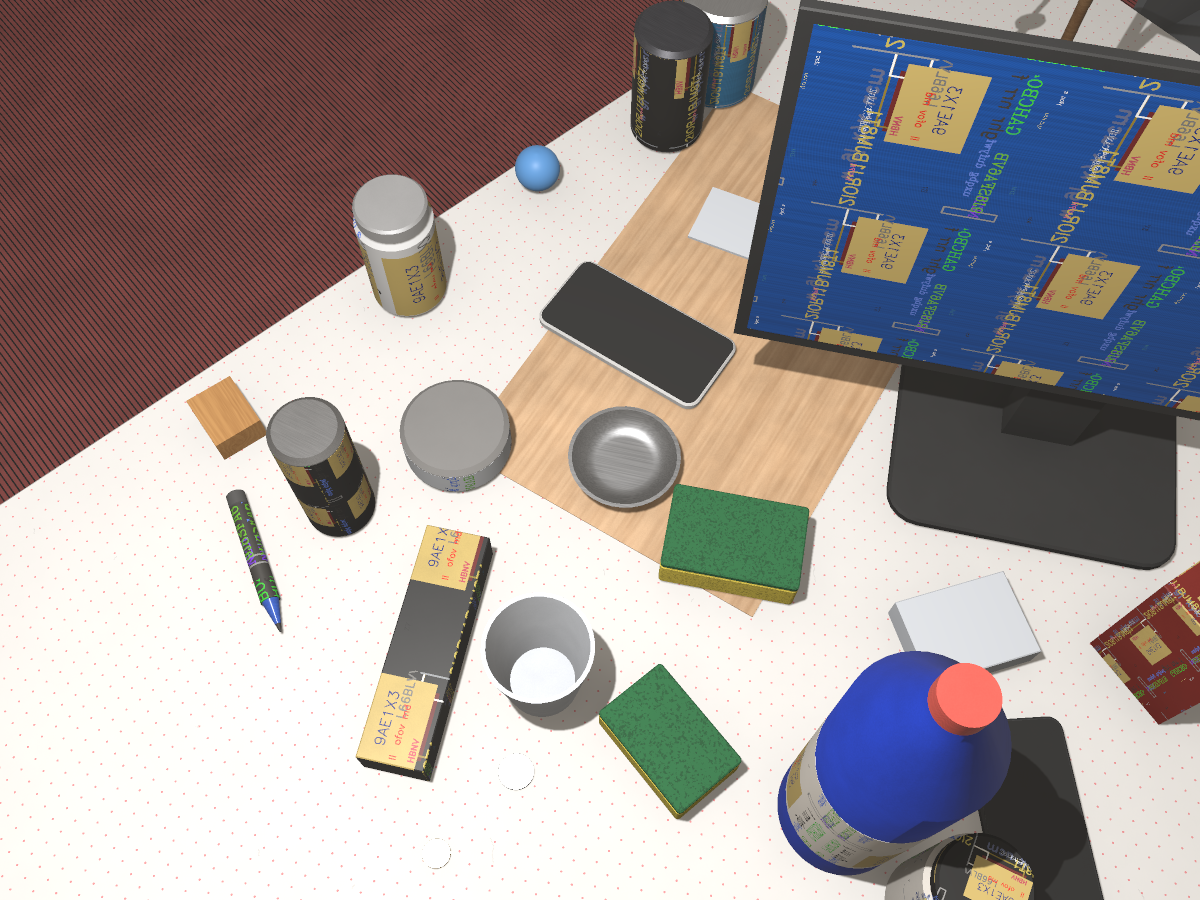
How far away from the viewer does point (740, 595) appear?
2.886ft

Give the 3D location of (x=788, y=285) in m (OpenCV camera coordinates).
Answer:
(0.129, -0.113, 0.803)

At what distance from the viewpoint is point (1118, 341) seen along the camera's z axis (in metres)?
0.78

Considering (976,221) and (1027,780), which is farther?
(1027,780)

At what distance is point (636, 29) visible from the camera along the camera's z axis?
3.196 feet

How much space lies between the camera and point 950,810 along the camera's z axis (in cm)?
58.2

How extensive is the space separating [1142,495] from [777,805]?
37.7 cm

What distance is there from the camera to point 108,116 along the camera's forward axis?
6.574 ft

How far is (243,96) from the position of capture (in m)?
2.02

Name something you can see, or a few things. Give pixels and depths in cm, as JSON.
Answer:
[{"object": "jar", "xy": [399, 244], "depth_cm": 90.1}]

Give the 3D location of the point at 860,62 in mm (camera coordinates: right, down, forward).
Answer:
(137, -204, 615)

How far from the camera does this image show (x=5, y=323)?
181.9cm

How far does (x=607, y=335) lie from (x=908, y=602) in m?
0.32

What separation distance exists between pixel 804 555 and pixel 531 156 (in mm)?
417

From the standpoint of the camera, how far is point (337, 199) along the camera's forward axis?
6.326 ft

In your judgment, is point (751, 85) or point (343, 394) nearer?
point (343, 394)

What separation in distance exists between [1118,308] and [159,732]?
71.3 centimetres

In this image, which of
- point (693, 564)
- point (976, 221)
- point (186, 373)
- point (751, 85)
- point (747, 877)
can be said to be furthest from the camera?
point (186, 373)
